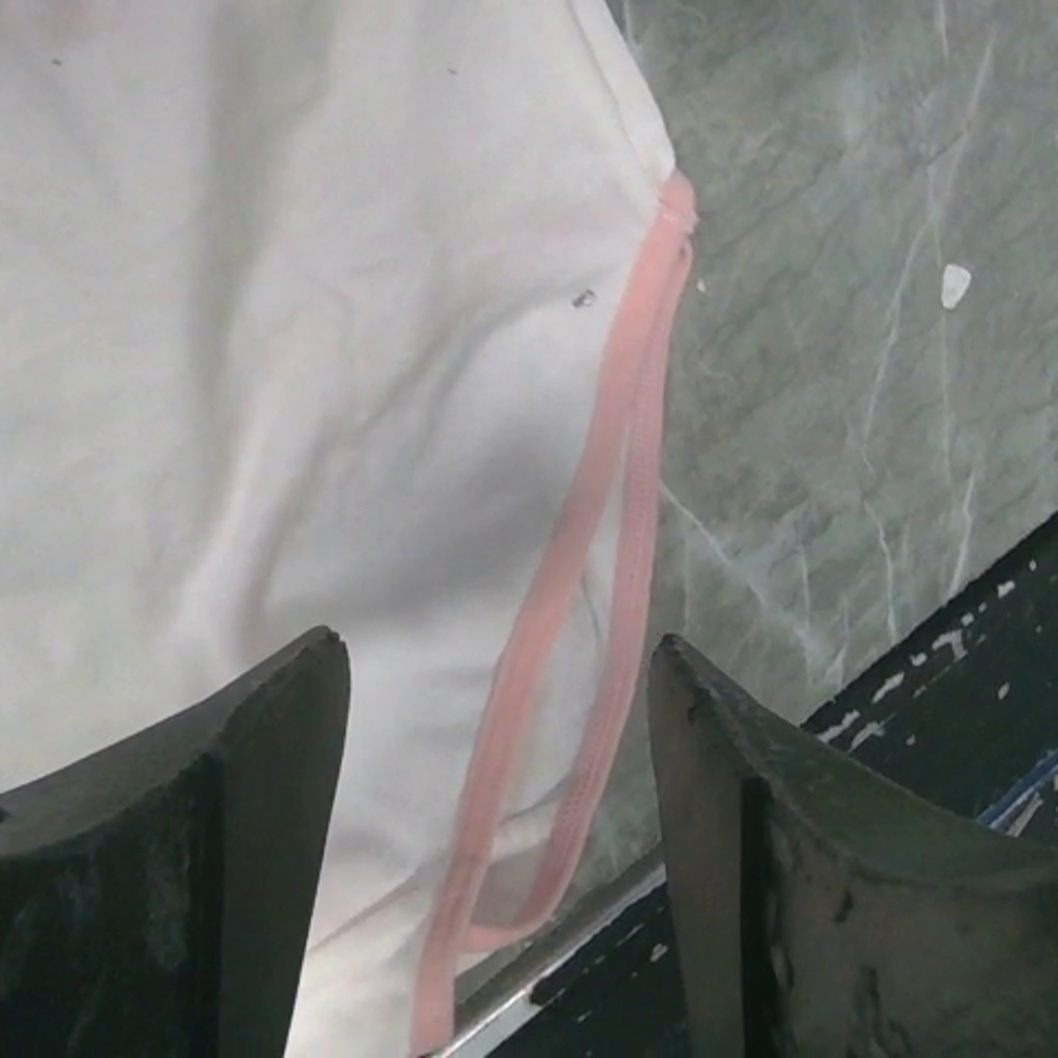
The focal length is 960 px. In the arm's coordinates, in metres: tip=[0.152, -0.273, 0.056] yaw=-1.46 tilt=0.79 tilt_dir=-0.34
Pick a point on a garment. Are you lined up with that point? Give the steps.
Garment: pixel (168, 287)
Going straight down, the gripper lands at: (412, 582)
Error right in the image ≈ -0.043 m
Error up in the image ≈ 0.055 m
Image right, in the arm's axes = (cos(yaw), sin(yaw)) = (cos(-1.46), sin(-1.46)) = (0.111, -0.994)
Image up, in the arm's axes = (-sin(yaw), cos(yaw)) = (0.994, 0.111)
Move = error right * image right + error up * image up = -0.043 * (0.111, -0.994) + 0.055 * (0.994, 0.111) = (0.050, 0.049) m
Target = tip + move = (0.152, -0.273) + (0.050, 0.049) = (0.202, -0.224) m
Length of the move = sqrt(0.050^2 + 0.049^2) = 0.070 m
Lined up (within 0.02 m)? 0.070 >= 0.02, so no
